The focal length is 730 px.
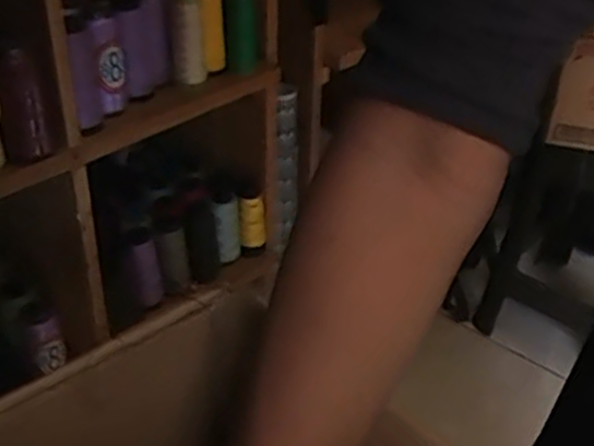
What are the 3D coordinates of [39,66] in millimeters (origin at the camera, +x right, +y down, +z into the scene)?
(-247, -151, 707)

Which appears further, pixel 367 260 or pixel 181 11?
pixel 181 11

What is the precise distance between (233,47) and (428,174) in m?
0.69

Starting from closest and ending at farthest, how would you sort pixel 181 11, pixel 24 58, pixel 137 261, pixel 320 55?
pixel 24 58 < pixel 181 11 < pixel 137 261 < pixel 320 55

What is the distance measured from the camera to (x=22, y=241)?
3.406 feet

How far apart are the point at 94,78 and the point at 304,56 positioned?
37.8cm

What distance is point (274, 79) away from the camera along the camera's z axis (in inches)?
40.12

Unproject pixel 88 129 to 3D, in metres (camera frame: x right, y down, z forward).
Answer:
(-0.220, -0.099, 0.780)

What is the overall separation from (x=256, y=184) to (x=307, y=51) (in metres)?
0.21

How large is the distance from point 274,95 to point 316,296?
0.78 metres

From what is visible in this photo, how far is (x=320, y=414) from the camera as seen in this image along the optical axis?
12.09 inches

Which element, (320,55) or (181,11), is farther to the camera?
(320,55)

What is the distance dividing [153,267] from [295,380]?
2.368 feet

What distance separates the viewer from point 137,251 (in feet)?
3.18

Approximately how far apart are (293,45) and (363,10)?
125mm

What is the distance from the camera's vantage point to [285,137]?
1102 mm

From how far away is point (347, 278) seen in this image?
0.968ft

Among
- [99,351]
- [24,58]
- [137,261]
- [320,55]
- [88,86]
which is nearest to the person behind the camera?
[99,351]

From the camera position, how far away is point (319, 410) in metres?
0.31

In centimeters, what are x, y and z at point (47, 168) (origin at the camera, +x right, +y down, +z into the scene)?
(-25.1, -5.5, 74.7)

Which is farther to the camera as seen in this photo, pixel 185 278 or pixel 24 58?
pixel 185 278

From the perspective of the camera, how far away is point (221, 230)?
1.08m

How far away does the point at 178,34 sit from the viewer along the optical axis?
0.87 m
